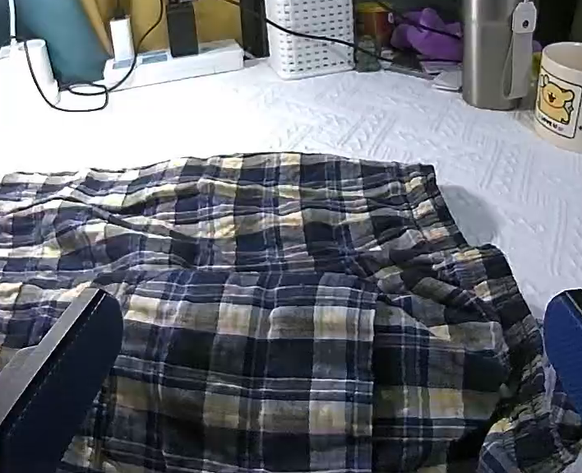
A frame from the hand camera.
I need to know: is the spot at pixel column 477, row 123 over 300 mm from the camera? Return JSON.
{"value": true}
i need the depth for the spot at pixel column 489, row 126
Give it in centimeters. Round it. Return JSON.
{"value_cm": 47}
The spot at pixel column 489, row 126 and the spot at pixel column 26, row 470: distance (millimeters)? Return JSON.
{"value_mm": 495}
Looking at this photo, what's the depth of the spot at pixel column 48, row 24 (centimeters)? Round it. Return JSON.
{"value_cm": 57}
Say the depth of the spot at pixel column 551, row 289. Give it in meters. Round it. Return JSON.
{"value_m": 0.30}
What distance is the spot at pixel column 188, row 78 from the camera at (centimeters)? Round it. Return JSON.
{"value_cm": 64}
